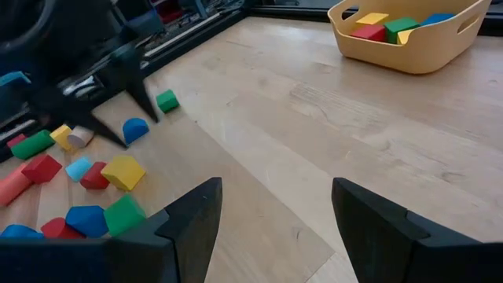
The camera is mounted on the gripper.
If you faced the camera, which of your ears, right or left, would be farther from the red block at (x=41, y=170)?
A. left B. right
A. left
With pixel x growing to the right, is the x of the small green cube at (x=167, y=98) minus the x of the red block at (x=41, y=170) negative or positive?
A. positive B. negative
A. positive
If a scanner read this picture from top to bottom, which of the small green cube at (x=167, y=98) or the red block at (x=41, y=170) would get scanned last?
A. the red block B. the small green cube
A. the red block
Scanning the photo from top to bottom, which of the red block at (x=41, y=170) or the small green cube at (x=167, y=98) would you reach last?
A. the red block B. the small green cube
A. the red block
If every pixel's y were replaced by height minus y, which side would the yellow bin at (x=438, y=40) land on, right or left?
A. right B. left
A. right
